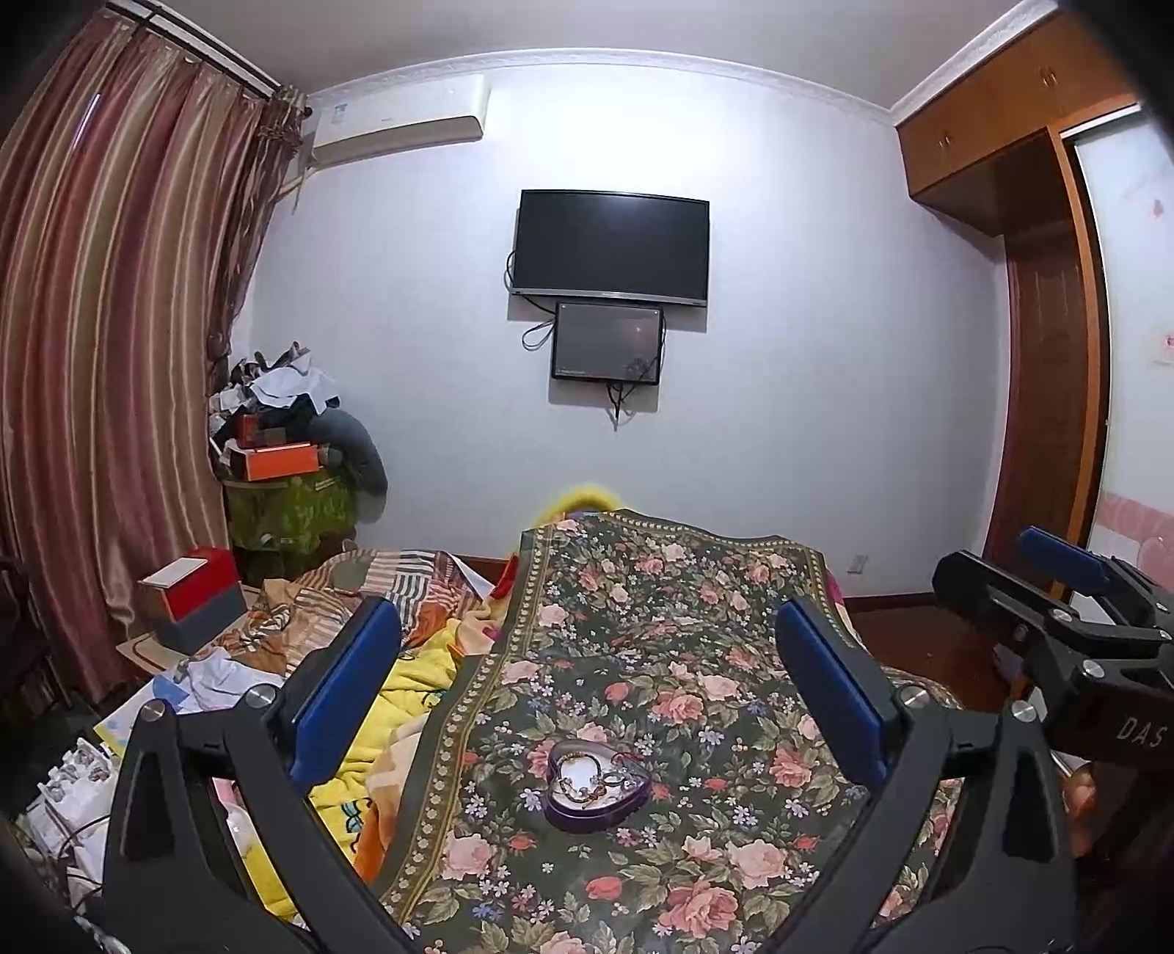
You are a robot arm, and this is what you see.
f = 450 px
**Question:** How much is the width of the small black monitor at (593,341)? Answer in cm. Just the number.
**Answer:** 39.7

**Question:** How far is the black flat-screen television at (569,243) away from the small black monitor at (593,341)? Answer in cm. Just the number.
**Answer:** 39.9

